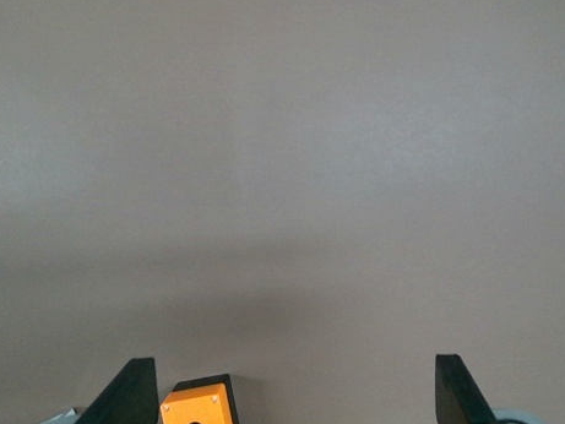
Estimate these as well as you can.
What is the Euclidean distance between point [554, 259] and point [85, 70]? Reply in plain English. In the real scene, point [554, 259] and point [85, 70] are separated by 655 millimetres, point to point.
Find the distance between point [276, 367] and point [435, 103]. Reply in plain English. A straight line from point [276, 367] to point [435, 103] would be 399 millimetres long.
Work out how far point [243, 268] is from point [172, 305]. Reply in plain English. distance from point [243, 268] to point [172, 305] is roughly 106 millimetres
Does point [554, 259] lie beyond 900 millimetres of the camera? Answer yes or no. No.
From the camera's point of view, is point [188, 204] more than 1000 millimetres away? Answer yes or no. No.
What distance separates point [172, 305] from the camera? Reply in plain English. The distance from the camera to point [172, 305] comes out to 641 millimetres.
Estimate how far from the lens point [435, 103] is. Reply in plain English. The distance from the camera to point [435, 103] is 584 millimetres.
Along the viewing direction, how far away is point [276, 367]? Reply in plain English. Along the camera's viewing axis, point [276, 367] is 632 millimetres out.
